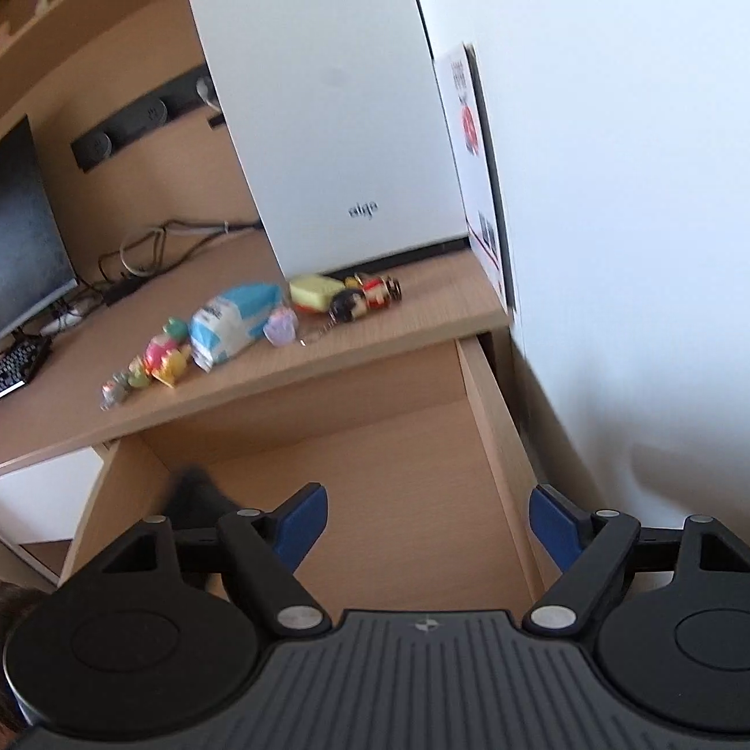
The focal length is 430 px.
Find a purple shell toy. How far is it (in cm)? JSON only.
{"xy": [281, 326], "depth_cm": 39.0}
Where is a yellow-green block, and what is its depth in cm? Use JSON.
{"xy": [314, 292], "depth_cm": 40.4}
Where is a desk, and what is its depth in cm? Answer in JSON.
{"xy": [409, 323], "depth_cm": 36.5}
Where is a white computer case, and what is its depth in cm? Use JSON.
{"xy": [334, 127], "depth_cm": 35.9}
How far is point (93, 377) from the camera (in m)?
0.519
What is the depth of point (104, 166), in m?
0.625
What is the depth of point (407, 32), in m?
0.302
